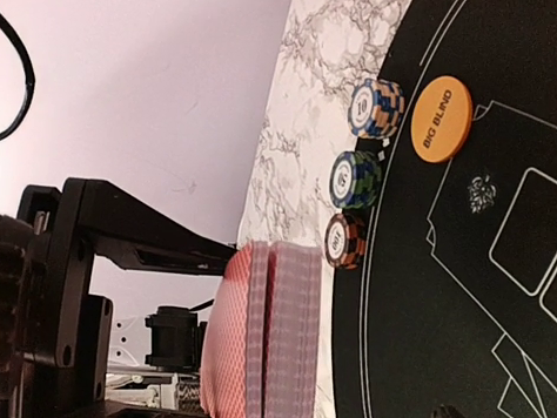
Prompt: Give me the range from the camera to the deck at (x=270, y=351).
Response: 4.1 in

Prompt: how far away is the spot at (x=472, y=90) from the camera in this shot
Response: 7.3 in

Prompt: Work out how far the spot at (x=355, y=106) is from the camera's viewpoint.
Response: 10.5 in

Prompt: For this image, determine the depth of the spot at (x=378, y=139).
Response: 10.3 in

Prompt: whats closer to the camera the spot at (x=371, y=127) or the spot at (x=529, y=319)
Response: the spot at (x=529, y=319)

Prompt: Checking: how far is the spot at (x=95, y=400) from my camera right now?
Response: 5.9 in

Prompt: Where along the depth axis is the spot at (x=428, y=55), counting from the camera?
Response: 8.8 in

